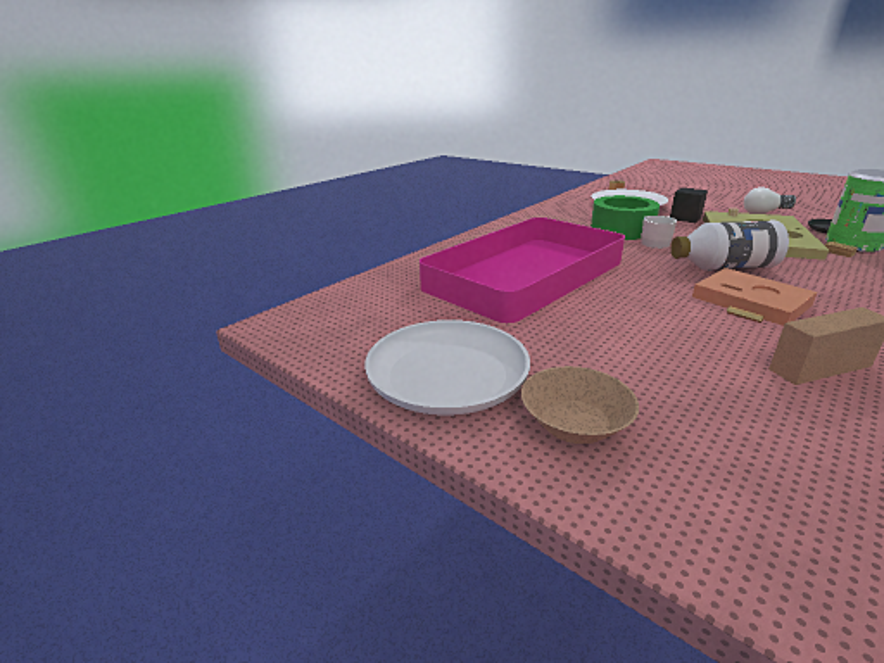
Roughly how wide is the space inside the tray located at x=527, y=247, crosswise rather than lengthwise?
15.5 cm
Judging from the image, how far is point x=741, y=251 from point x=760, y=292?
9.0 cm
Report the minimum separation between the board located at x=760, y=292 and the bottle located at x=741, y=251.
1.4 cm
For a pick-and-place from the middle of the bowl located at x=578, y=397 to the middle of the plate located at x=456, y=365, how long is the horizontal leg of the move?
12.9 cm
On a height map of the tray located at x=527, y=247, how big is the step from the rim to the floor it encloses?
3.8 cm
